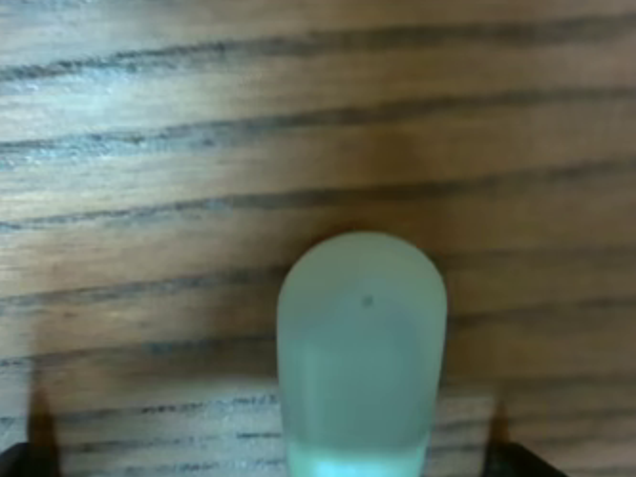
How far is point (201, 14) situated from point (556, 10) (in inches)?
1.65

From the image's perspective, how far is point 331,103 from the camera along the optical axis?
7.7 centimetres

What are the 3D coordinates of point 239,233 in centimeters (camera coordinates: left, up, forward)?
(1.1, 0.1, 8.2)

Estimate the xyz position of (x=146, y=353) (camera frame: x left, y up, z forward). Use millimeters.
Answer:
(25, -17, 87)

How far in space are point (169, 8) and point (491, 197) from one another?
47 mm

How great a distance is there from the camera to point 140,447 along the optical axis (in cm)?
9.3

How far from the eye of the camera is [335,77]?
7.6 centimetres

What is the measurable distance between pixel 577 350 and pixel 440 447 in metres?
0.025

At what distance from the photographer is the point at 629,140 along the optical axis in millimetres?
82

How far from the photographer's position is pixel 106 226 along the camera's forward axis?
80mm

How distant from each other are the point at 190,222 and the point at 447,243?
0.113 feet

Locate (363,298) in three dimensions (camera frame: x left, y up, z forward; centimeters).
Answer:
(-0.5, -0.7, 7.6)

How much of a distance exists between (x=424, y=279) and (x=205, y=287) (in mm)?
29

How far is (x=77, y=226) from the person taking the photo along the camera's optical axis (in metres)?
0.080

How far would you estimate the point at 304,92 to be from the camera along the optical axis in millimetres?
77

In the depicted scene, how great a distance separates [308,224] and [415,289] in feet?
0.053

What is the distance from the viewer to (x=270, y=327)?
3.44 inches

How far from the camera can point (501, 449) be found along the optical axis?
92 millimetres
